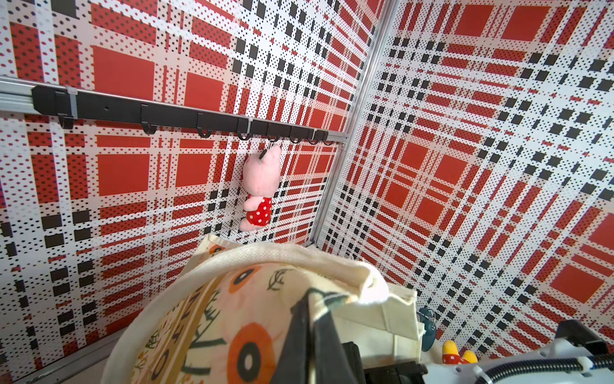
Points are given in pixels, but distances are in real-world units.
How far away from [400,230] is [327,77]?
55.7cm

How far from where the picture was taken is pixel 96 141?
317mm

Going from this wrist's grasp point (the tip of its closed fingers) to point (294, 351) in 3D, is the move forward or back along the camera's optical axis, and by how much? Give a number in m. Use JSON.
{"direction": "back", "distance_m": 0.029}

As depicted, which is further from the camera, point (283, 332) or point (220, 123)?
point (220, 123)

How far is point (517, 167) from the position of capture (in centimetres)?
59.3

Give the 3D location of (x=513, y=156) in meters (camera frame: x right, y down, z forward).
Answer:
(0.562, -0.085, 0.595)

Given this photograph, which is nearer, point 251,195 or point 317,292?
point 317,292

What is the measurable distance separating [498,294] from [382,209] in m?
0.408

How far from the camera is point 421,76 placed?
705 millimetres

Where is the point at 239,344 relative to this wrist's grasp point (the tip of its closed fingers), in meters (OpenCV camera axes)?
(-0.031, 0.014, 0.000)

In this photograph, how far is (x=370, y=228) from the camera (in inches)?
34.06

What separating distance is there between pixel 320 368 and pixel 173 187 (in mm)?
474

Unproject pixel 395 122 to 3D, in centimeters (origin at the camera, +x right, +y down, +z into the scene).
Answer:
(30.5, -22.5, 76.7)

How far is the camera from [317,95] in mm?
641

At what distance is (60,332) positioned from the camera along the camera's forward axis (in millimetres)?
398

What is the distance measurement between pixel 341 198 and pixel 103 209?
74.5cm

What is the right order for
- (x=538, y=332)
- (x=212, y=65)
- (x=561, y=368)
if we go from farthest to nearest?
(x=538, y=332) > (x=212, y=65) > (x=561, y=368)

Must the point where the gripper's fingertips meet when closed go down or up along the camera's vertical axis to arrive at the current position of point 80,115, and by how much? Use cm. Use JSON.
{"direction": "up", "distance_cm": 13.6}

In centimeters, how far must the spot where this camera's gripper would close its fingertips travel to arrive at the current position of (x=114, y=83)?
39.3

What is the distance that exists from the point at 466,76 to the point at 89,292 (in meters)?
1.036

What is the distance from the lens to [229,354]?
95 mm

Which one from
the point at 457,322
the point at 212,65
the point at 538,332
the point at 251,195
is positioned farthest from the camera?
the point at 457,322

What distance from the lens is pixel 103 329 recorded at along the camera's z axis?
18.13 inches

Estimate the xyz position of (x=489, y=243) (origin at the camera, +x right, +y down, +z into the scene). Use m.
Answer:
(0.540, 0.149, 0.648)

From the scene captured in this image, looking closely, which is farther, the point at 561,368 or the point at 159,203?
the point at 159,203

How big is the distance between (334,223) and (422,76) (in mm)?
607

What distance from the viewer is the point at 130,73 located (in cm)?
31.0
